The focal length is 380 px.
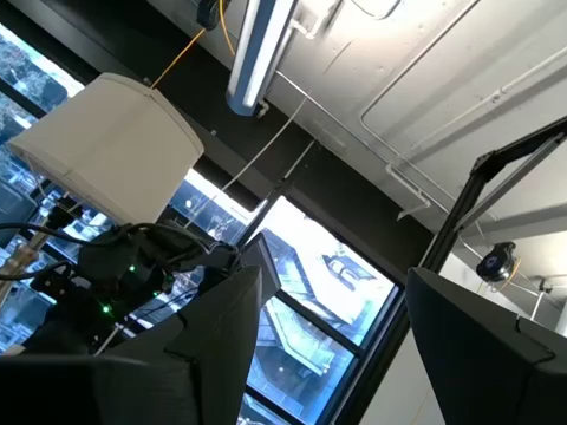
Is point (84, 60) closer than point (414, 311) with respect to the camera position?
No

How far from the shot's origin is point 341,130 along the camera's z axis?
340.4cm

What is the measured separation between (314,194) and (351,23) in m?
1.544

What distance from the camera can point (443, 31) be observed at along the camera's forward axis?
85.95 inches

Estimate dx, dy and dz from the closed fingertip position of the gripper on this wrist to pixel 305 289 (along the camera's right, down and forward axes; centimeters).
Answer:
(19.2, 69.7, 343.0)

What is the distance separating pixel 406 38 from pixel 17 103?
3139 millimetres

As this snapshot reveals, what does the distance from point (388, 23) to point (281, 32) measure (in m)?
0.769

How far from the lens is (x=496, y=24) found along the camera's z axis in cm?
200.7

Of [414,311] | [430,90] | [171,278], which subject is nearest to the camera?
[414,311]

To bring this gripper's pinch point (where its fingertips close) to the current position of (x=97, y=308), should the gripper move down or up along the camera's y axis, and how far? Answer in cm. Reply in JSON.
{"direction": "down", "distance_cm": 10.1}

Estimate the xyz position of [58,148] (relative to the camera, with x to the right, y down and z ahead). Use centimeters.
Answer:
(-32.5, -9.3, 56.3)

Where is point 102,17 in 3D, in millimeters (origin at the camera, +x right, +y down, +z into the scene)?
(-1592, -1720, 3413)

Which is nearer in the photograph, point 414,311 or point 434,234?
point 414,311

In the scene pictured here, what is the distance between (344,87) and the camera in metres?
2.995

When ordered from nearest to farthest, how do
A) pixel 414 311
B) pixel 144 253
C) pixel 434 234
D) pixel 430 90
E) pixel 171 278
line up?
pixel 414 311 < pixel 144 253 < pixel 171 278 < pixel 430 90 < pixel 434 234

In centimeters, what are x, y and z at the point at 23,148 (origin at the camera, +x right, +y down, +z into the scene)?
(-37.3, -9.2, 55.9)

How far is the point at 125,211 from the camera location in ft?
2.005

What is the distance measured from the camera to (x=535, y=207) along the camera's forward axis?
2.886 metres

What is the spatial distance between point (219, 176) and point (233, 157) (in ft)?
0.729

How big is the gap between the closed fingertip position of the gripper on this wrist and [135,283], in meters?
0.434

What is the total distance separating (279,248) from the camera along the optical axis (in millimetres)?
3560

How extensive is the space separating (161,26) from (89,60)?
27.69 inches

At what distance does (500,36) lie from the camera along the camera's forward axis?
80.47 inches

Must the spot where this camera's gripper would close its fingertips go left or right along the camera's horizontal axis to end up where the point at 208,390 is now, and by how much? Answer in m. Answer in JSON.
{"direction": "left", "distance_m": 0.027}

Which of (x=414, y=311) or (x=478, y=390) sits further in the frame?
(x=414, y=311)

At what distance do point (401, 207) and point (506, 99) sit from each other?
5.345 feet

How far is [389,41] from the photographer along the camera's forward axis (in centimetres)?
244.5
